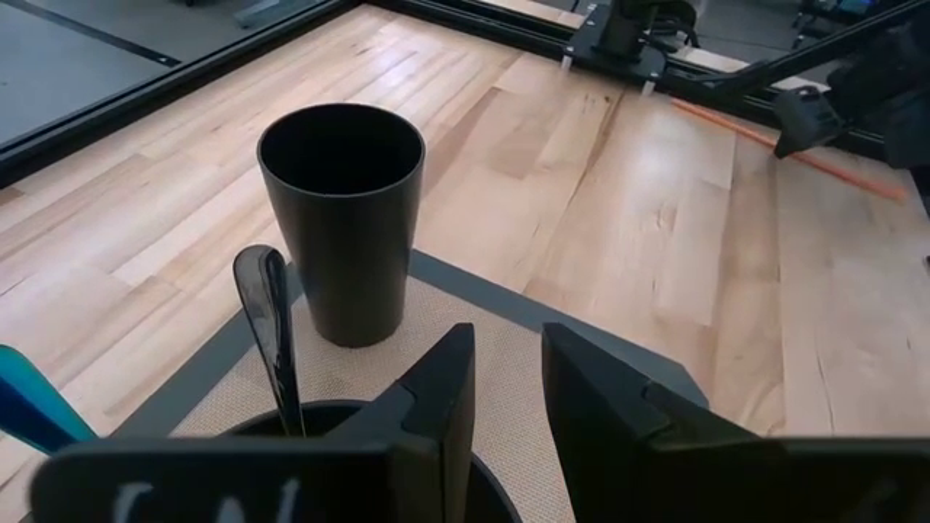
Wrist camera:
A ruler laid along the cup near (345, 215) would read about 5.5 inches.
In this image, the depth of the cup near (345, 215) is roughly 8.2 inches.
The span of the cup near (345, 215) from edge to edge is 2.7 inches.
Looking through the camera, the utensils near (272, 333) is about 7.3 inches away.
